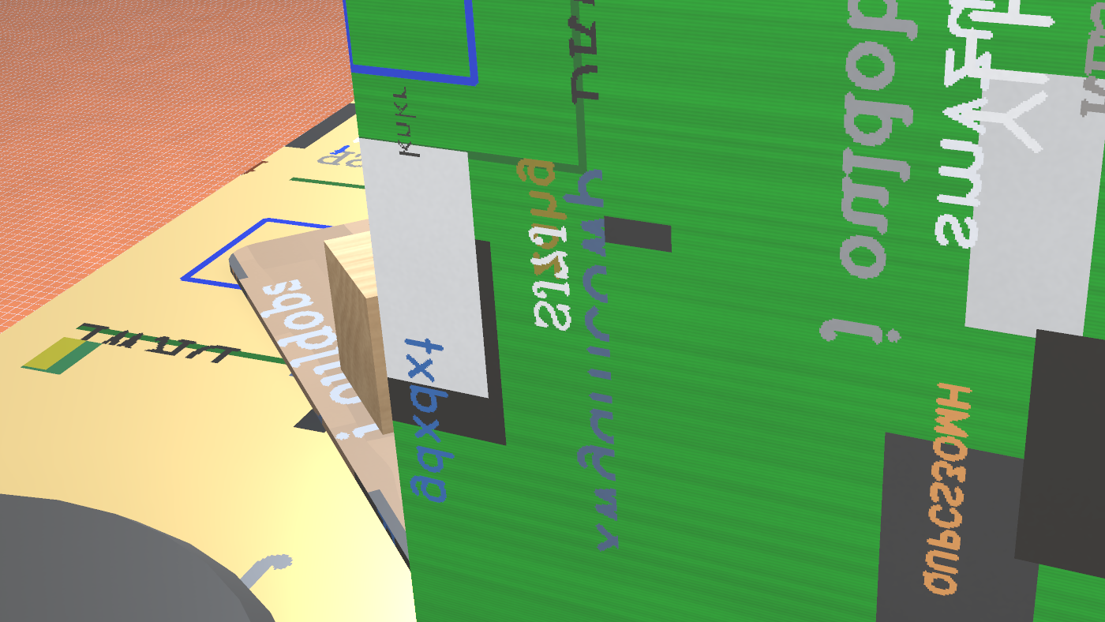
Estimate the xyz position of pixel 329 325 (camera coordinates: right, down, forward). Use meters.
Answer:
(-0.057, 0.004, 0.395)

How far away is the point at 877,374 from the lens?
0.539ft

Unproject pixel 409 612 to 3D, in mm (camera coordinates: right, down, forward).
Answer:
(-27, 57, 293)

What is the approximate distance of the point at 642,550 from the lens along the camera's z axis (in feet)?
0.622

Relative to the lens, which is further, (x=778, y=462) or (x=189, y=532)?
(x=189, y=532)

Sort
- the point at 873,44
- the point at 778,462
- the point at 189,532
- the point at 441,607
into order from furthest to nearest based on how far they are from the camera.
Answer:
the point at 189,532 > the point at 441,607 > the point at 778,462 > the point at 873,44

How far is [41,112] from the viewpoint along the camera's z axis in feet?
8.080

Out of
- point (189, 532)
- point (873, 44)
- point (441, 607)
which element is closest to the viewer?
point (873, 44)

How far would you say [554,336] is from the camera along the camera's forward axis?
18.2cm

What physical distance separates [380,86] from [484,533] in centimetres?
6.0

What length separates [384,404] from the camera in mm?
343

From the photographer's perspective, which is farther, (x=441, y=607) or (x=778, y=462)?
(x=441, y=607)

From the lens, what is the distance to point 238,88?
251.4cm

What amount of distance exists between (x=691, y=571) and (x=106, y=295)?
27.7 cm

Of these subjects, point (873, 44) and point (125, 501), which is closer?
point (873, 44)

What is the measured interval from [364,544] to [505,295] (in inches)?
5.66

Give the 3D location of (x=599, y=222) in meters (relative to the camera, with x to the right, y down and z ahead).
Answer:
(0.005, -0.010, 0.172)

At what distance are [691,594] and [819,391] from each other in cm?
3.6

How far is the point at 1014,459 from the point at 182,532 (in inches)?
8.06

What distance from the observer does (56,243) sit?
199.2cm

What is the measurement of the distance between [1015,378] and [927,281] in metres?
0.013

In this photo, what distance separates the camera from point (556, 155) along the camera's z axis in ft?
0.559

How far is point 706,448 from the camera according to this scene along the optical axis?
17.9 cm
